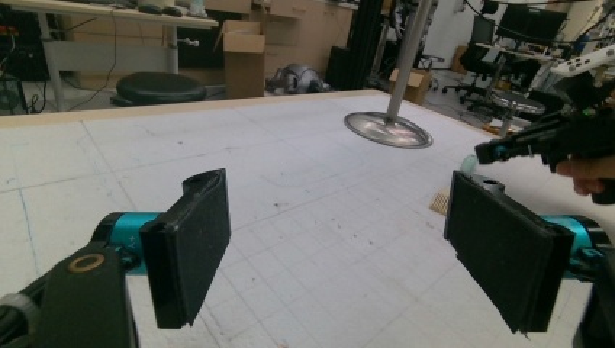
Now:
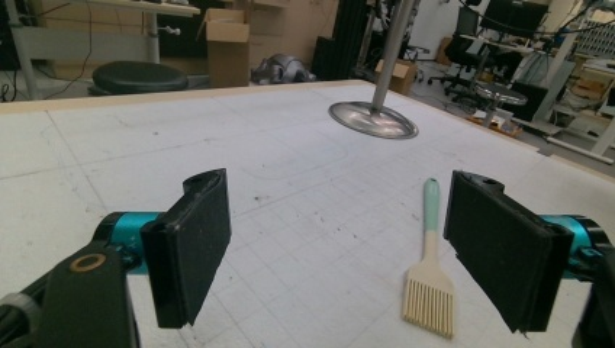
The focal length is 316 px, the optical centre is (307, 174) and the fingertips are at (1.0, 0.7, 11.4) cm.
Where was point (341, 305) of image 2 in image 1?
[358, 307]
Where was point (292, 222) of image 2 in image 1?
[310, 228]
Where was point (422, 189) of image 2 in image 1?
[437, 197]
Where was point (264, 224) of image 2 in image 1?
[284, 229]
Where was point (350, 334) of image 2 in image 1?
[366, 334]
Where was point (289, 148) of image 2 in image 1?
[306, 157]
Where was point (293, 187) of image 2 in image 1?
[311, 195]
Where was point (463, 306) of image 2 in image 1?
[477, 312]
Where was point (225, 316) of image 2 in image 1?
[249, 315]
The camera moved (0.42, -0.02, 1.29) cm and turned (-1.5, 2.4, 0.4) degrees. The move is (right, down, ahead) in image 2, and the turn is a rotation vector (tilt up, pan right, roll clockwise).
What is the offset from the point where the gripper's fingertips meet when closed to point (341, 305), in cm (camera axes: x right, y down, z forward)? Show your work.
In image 1: (358, 307)
Lens distortion: small
With the camera's turn undone = (358, 307) rotated by (1.5, -2.4, -0.4) degrees = (345, 296)
Shift in y = 296 - 305 = -9 px, too small to triangulate
Estimated depth: about 19.6 cm
Right of the camera = (x - centre x) * depth / focal length = (341 - 307) * 19.6 / 316 = 2.1 cm
Down from the camera = (y - centre y) * depth / focal length = (305 - 174) * 19.6 / 316 = 8.1 cm
Offset = (right, down, depth) - fingertips = (2.1, 8.1, 19.6) - (1.0, 0.7, 11.4) = (1.1, 7.4, 8.2) cm
Would the fingertips close on that exact spot? no
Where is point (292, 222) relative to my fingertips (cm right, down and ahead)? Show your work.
In image 1: (310, 228)
Lens distortion: small
With the camera's turn undone = (310, 228) rotated by (1.5, -2.4, -0.4) degrees = (297, 220)
Shift in x = 297 - 292 = 5 px, too small to triangulate
Estimated depth: about 25.8 cm
Right of the camera = (x - centre x) * depth / focal length = (292 - 307) * 25.8 / 316 = -1.2 cm
Down from the camera = (y - centre y) * depth / focal length = (222 - 174) * 25.8 / 316 = 3.9 cm
Offset = (right, down, depth) - fingertips = (-1.2, 3.9, 25.8) - (1.0, 0.7, 11.4) = (-2.2, 3.2, 14.4) cm
Would the fingertips close on that exact spot? no
